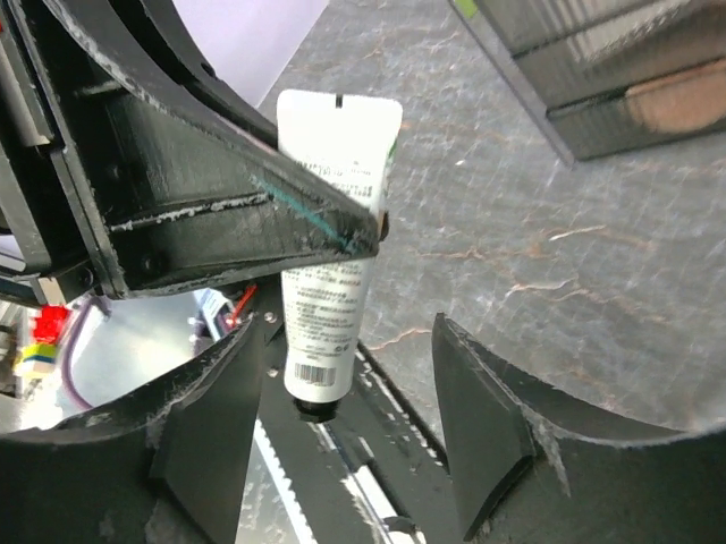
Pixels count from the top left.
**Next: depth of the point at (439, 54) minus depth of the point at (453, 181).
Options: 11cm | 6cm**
6cm

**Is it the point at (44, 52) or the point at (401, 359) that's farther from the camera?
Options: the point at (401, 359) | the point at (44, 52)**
the point at (401, 359)

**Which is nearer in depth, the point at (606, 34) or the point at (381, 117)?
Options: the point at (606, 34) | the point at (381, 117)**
the point at (381, 117)

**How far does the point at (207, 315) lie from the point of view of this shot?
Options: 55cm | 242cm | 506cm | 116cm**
55cm

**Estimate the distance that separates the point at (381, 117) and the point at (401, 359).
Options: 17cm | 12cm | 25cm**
25cm

